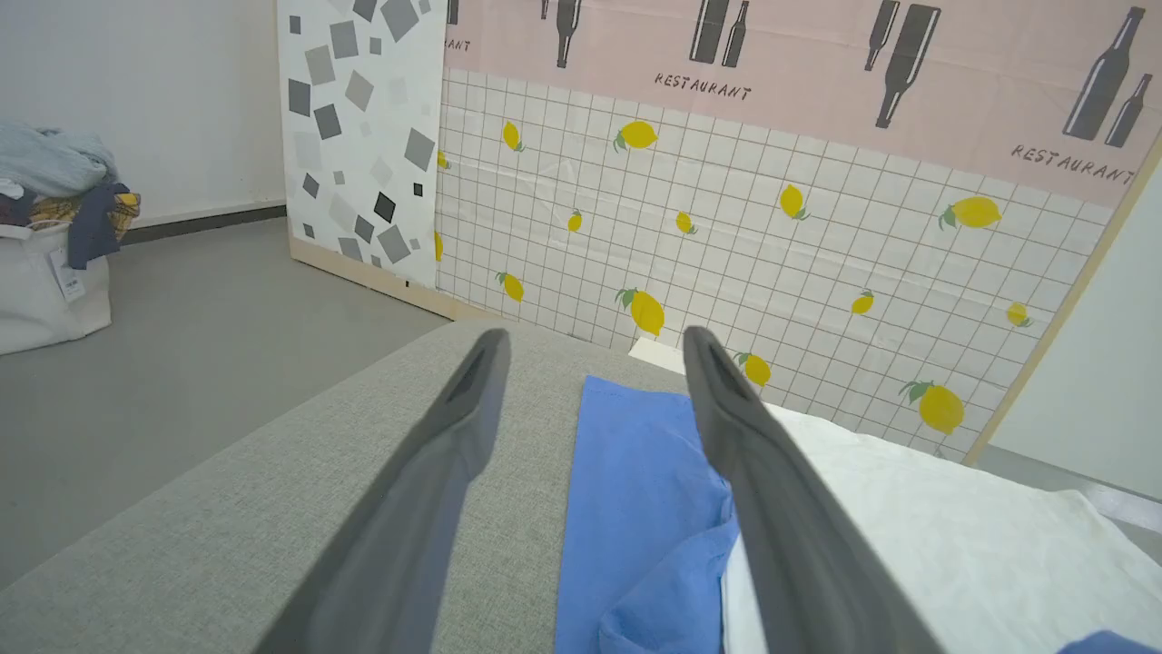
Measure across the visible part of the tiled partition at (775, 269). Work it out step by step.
True size: about 125.0 cm
Opposite edges: (437, 184), (1042, 336)
Apparent size = sqrt((1042 - 437)^2 + (336 - 184)^2) = 624 px
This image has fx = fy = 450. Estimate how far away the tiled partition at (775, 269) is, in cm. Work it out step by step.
Distance from the camera = focal length * true size / apparent size = 450 * 125.0 / 624 = 90.1 cm
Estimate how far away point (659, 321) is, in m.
0.997
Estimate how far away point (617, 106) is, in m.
0.879
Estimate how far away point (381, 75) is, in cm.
105.2
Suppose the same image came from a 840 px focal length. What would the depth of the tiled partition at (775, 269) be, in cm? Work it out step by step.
Distance from the camera = focal length * true size / apparent size = 840 * 125.0 / 624 = 168.3 cm
